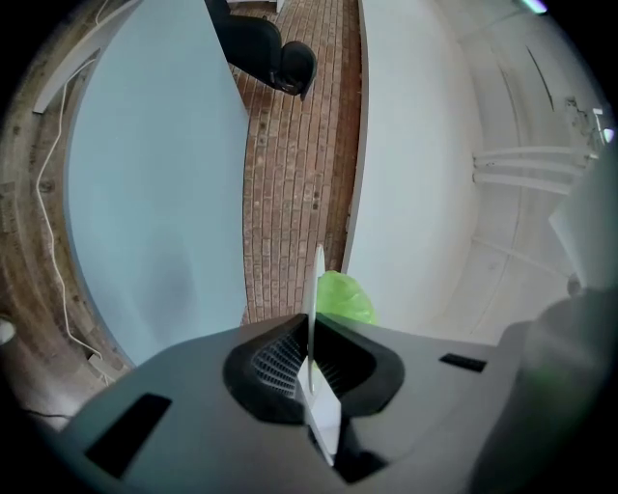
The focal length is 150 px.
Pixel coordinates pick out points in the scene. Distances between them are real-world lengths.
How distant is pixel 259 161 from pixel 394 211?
2.834ft

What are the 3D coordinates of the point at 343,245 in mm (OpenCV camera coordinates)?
(239, 8, 984)

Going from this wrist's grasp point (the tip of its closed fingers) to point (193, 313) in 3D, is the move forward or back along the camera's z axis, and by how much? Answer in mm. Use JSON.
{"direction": "forward", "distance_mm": 217}

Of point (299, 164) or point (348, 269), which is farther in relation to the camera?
point (348, 269)

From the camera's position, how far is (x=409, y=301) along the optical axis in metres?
1.140

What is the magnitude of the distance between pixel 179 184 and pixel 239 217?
514 millimetres

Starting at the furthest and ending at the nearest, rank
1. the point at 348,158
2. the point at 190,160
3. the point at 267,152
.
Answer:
1. the point at 348,158
2. the point at 267,152
3. the point at 190,160

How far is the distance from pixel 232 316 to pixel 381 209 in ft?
3.373

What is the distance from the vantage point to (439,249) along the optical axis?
1.011m

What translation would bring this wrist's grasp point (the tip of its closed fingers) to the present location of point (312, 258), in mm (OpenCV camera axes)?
(17, 39, 862)

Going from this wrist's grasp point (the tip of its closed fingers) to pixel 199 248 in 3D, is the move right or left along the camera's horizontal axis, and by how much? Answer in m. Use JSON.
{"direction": "left", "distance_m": 0.336}

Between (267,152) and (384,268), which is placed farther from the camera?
(384,268)

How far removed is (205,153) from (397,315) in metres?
1.709

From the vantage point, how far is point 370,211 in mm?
799

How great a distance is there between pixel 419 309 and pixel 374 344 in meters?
1.740

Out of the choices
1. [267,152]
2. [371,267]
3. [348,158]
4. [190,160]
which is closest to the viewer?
[190,160]

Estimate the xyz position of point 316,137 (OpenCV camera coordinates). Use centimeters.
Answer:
(4.5, -63.2, 74.3)

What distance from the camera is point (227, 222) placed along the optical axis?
1.942 feet

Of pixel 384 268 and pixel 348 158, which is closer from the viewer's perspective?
pixel 348 158

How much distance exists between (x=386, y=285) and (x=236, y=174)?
3.971 ft

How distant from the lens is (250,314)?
3.329 ft

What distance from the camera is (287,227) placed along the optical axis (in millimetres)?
878

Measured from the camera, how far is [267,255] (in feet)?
2.974

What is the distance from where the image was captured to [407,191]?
79.9cm

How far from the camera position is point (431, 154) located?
0.744 m

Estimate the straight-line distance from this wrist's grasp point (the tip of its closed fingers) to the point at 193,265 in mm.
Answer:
409

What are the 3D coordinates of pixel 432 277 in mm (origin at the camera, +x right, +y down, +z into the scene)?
(1154, 310, 1102)
